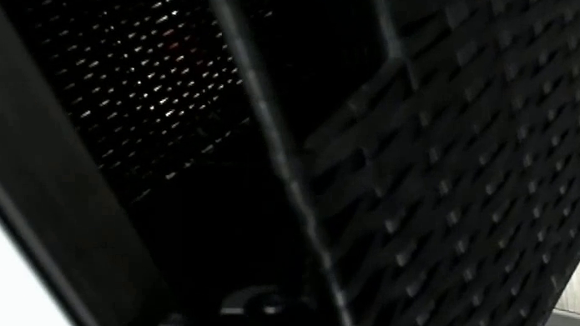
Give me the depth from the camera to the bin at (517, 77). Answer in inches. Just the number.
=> 7.3
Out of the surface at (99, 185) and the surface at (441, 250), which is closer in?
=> surface at (99, 185)
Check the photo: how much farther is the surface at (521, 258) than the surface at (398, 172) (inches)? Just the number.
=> 2.1
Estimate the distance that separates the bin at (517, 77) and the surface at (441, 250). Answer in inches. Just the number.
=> 2.5
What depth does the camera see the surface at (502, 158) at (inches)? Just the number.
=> 7.1
